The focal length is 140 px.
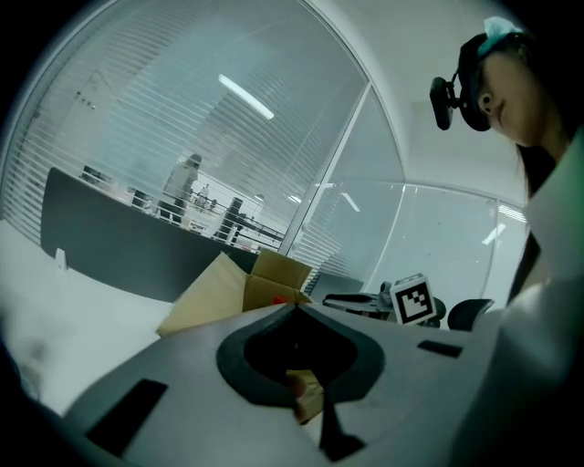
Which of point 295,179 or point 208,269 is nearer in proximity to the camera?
point 208,269

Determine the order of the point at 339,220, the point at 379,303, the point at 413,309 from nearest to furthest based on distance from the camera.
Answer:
the point at 413,309
the point at 379,303
the point at 339,220

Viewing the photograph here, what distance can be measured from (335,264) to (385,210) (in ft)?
2.71

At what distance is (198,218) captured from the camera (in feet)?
1.25

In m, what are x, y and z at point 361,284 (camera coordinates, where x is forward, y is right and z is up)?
(1.217, 0.658, -0.478)

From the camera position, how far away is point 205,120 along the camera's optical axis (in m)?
0.30

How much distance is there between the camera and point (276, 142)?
1.467 ft

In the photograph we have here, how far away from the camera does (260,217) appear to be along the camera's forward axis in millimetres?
503

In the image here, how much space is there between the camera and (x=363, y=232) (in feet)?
3.23

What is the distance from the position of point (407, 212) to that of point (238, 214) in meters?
1.78

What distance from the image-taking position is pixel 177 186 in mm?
321

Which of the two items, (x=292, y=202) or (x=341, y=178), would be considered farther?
(x=341, y=178)

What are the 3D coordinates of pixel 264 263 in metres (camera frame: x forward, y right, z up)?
(0.383, -0.085, -0.081)

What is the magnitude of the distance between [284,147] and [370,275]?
1.50 meters

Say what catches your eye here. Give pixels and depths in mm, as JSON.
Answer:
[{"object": "box", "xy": [224, 290], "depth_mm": 218}]

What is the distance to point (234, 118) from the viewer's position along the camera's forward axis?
1.121ft

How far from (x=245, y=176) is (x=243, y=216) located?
138 millimetres

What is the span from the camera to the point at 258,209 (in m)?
0.49
